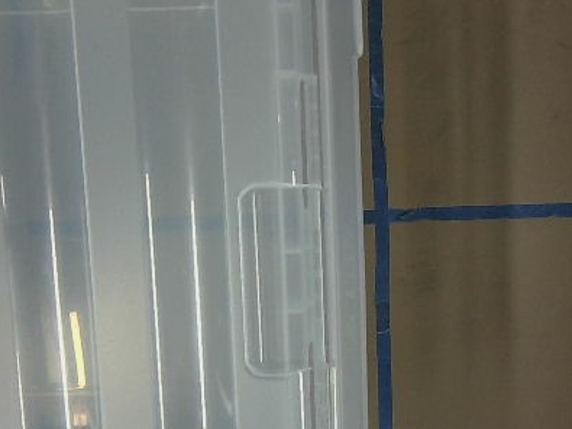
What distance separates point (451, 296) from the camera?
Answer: Its depth is about 472 mm.
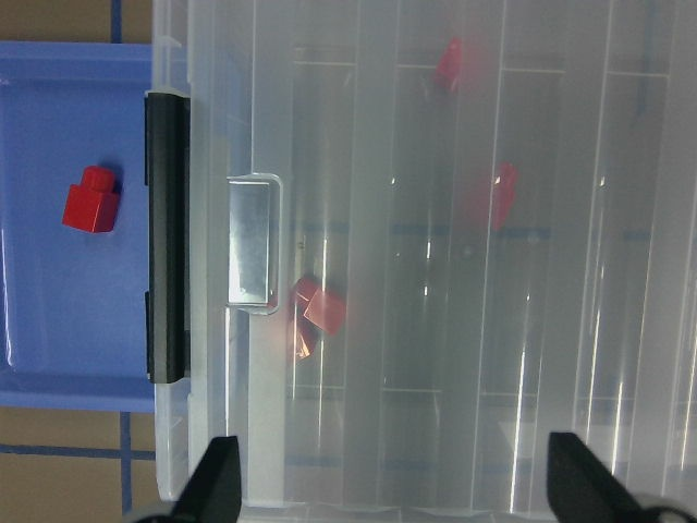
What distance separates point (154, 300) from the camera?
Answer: Its depth is about 307 mm.
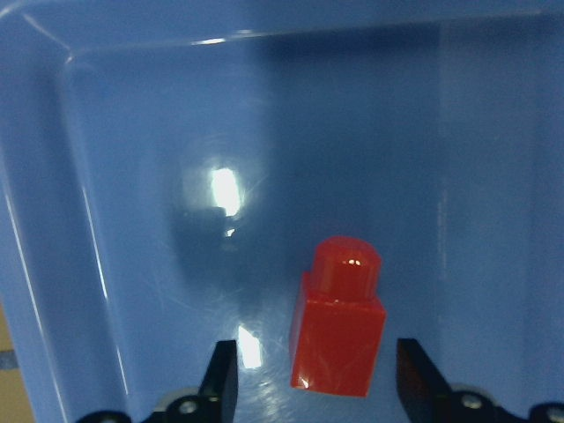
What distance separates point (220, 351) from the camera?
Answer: Its depth is about 147 mm.
